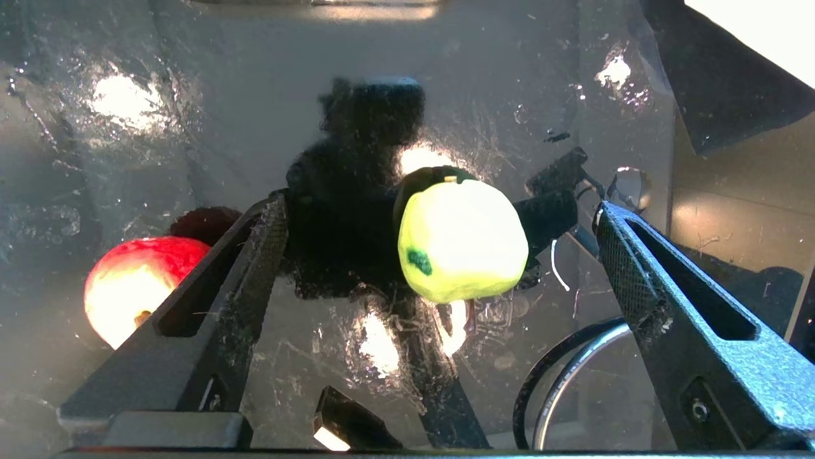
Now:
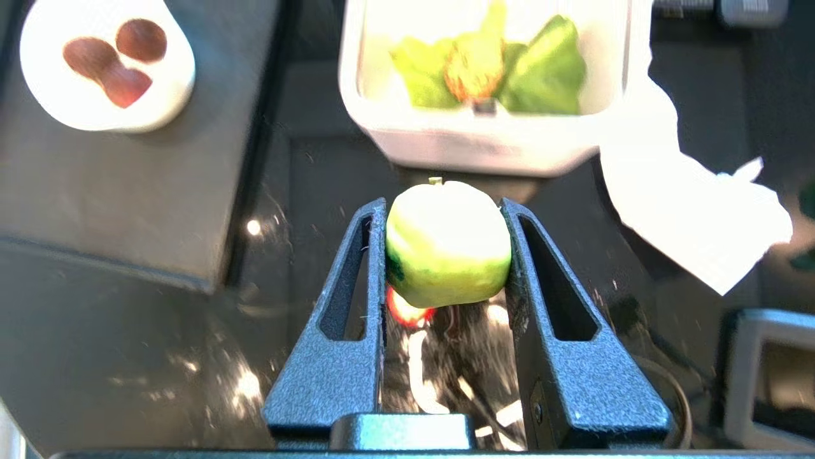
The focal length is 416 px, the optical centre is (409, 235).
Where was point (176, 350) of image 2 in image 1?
out of view
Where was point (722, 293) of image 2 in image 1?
out of view
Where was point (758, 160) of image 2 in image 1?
out of view
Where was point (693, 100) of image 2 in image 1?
out of view
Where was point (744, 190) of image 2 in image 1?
out of view
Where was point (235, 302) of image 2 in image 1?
out of view
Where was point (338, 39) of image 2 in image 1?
out of view
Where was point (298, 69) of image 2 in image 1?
out of view
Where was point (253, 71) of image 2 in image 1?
out of view
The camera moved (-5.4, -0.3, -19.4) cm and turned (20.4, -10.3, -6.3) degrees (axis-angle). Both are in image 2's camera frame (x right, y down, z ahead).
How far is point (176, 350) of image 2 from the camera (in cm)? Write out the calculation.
Match in image 1: out of view, so can't triangulate
Depth ≈ 33.4 cm
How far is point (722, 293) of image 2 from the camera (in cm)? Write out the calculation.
Match in image 1: out of view, so can't triangulate
Depth ≈ 28.8 cm
